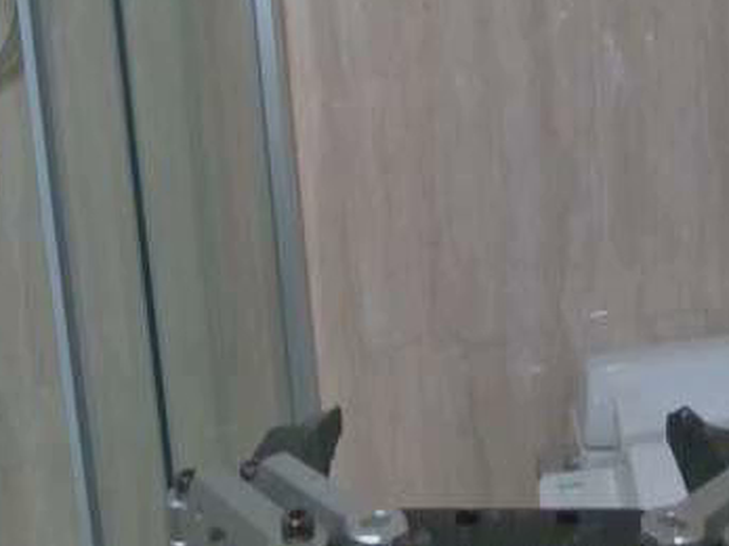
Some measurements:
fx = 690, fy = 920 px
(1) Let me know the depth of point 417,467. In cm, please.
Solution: About 98 cm
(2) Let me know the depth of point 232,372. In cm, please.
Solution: About 85 cm
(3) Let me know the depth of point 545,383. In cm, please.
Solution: About 95 cm
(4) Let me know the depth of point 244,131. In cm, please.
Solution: About 91 cm
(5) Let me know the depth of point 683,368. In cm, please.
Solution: About 76 cm
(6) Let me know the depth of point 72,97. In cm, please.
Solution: About 57 cm
